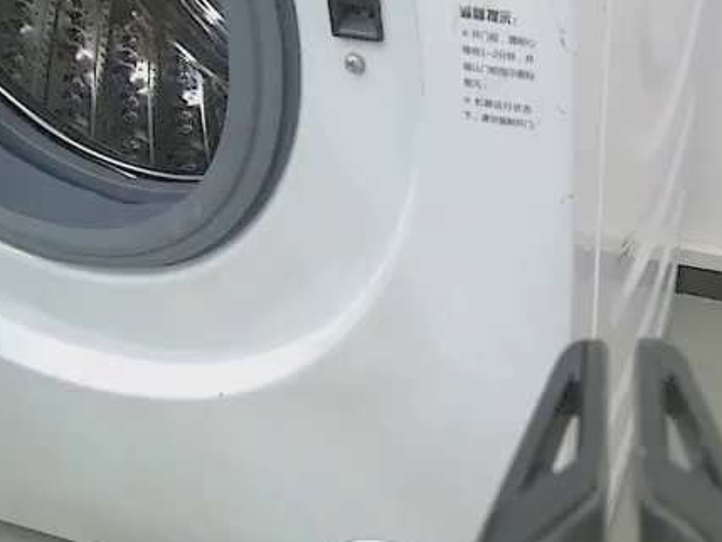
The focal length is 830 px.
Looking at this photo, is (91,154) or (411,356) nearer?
(411,356)

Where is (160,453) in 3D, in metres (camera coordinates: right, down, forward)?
(-0.129, 0.122, 0.605)

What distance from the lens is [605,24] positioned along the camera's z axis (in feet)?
1.096

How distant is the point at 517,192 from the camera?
13.92 inches

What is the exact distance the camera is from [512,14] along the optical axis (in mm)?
312

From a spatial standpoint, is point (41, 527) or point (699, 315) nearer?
point (41, 527)

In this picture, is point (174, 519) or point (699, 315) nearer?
point (174, 519)

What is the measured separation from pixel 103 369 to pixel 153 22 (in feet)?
0.918

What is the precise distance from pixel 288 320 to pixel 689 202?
0.554 metres

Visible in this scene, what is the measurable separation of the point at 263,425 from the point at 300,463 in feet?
0.113

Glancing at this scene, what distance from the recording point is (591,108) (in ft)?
1.139

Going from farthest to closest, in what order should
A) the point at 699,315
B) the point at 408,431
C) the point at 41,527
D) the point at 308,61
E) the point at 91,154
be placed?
the point at 699,315
the point at 41,527
the point at 91,154
the point at 408,431
the point at 308,61

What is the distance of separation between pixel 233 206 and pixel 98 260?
12.0 cm

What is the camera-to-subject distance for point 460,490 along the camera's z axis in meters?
0.488

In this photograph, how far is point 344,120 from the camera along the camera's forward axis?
402mm

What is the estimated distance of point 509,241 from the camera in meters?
0.369

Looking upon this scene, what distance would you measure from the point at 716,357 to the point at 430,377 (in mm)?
533

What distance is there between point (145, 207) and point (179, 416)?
0.426 ft

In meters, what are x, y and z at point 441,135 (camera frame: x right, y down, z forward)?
(0.034, -0.057, 0.355)

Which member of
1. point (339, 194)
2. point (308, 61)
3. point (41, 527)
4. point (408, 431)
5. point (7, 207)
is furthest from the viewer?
point (41, 527)

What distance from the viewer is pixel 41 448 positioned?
0.674 meters

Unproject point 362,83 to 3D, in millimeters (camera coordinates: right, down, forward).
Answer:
(2, -83, 386)

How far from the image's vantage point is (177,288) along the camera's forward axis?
529 mm
